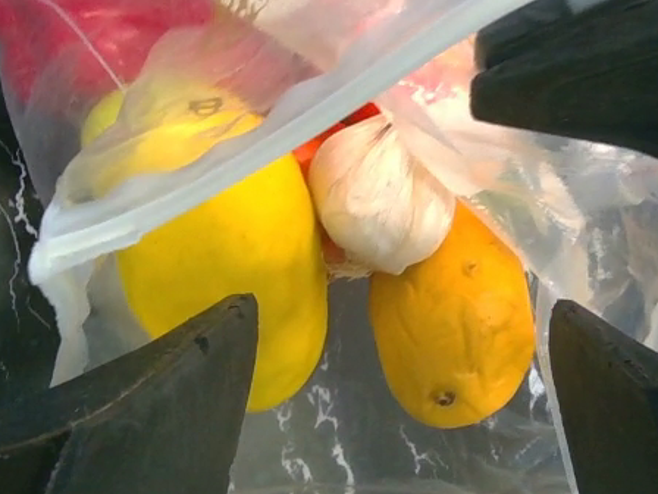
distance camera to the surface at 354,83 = 3 inches
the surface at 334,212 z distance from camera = 7 inches
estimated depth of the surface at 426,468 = 13 inches
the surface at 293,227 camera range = 7 inches
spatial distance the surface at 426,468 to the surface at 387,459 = 1 inch
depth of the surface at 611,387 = 4 inches
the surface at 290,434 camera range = 12 inches
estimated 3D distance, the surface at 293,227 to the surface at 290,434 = 6 inches
